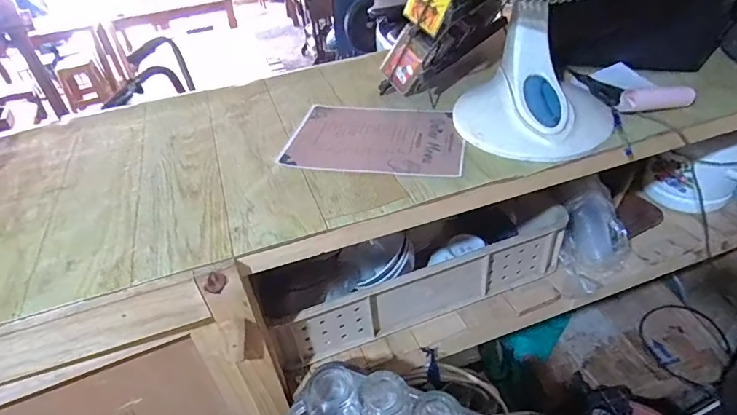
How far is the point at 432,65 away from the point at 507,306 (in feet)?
1.589

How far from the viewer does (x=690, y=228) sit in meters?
1.043

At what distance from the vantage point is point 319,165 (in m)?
0.732

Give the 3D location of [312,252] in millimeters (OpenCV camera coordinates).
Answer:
(-75, 60, 615)

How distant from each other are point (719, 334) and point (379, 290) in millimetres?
1197

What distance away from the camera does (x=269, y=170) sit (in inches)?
28.76

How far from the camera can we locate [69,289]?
0.563 meters

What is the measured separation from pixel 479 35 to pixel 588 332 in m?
0.994

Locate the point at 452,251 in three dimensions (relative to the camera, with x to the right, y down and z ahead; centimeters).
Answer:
(17.4, 9.1, 94.1)

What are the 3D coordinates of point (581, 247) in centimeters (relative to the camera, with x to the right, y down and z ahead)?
(44.0, 8.4, 94.2)

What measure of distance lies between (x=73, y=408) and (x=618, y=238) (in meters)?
1.009

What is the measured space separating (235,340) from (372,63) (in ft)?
2.227

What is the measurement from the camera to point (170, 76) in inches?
44.68

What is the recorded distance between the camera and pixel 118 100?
3.452 feet

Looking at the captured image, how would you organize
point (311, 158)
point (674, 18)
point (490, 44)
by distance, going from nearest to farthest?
point (311, 158), point (674, 18), point (490, 44)

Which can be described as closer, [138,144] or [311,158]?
[311,158]

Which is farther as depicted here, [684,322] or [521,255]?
[684,322]

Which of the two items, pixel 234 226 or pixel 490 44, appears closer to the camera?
pixel 234 226

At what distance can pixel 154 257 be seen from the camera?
0.590m

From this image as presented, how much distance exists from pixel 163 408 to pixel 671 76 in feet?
3.614

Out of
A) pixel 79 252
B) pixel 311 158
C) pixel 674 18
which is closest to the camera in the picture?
pixel 79 252

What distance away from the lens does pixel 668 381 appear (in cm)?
128.6

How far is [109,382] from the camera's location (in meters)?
0.661
